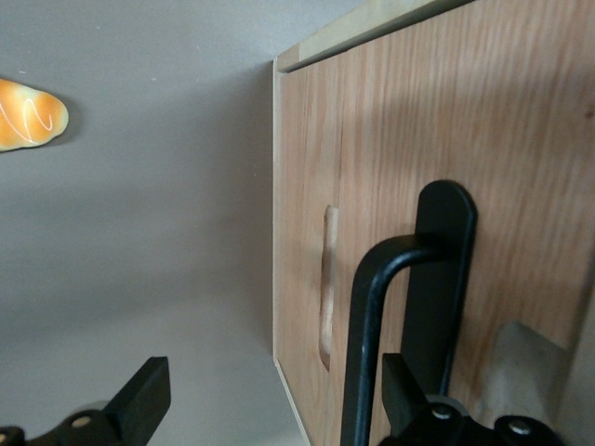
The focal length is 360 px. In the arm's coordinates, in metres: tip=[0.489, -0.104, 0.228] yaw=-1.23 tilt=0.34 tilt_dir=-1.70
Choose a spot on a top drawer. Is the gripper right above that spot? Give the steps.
Top drawer: pixel (520, 186)
Where the gripper would land: (219, 214)
Error right in the image ≈ 0.059 m
Error up in the image ≈ 0.080 m
Image right, in the arm's axes = (cos(yaw), sin(yaw)) = (cos(-1.23), sin(-1.23)) = (0.334, -0.942)
Image up, in the arm's axes = (-sin(yaw), cos(yaw)) = (0.942, 0.334)
Move = error right × image right + error up × image up = 0.059 × (0.334, -0.942) + 0.080 × (0.942, 0.334) = (0.095, -0.029) m
Goal = tip + move = (0.489, -0.104) + (0.095, -0.029) = (0.584, -0.133) m
Length of the move = √(0.095² + (-0.029)²) = 0.099 m
Lined up (within 0.02 m)? 0.099 ≥ 0.02, so no
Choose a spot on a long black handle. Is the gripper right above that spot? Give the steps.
Long black handle: pixel (363, 317)
Where the gripper would land: (219, 214)
Error right in the image ≈ 0.025 m
Error up in the image ≈ 0.031 m, after correcting for the viewing angle (in raw pixels, the point is below the landing spot)
Image right, in the arm's axes = (cos(yaw), sin(yaw)) = (cos(-1.23), sin(-1.23)) = (0.334, -0.942)
Image up, in the arm's axes = (-sin(yaw), cos(yaw)) = (0.942, 0.334)
Move = error right × image right + error up × image up = 0.025 × (0.334, -0.942) + 0.031 × (0.942, 0.334) = (0.038, -0.013) m
Goal = tip + move = (0.489, -0.104) + (0.038, -0.013) = (0.527, -0.117) m
Length of the move = √(0.038² + (-0.013)²) = 0.040 m
Lined up (within 0.02 m)? 0.040 ≥ 0.02, so no
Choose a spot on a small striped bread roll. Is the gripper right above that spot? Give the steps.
Small striped bread roll: pixel (28, 113)
Where the gripper would land: (219, 214)
Error right in the image ≈ -0.137 m
Error up in the image ≈ 0.101 m
Image right, in the arm's axes = (cos(yaw), sin(yaw)) = (cos(-1.23), sin(-1.23)) = (0.334, -0.942)
Image up, in the arm's axes = (-sin(yaw), cos(yaw)) = (0.942, 0.334)
Move = error right × image right + error up × image up = -0.137 × (0.334, -0.942) + 0.101 × (0.942, 0.334) = (0.049, 0.163) m
Goal = tip + move = (0.489, -0.104) + (0.049, 0.163) = (0.538, 0.059) m
Length of the move = √(0.049² + 0.163²) = 0.170 m
Lined up (within 0.02 m)? 0.170 ≥ 0.02, so no
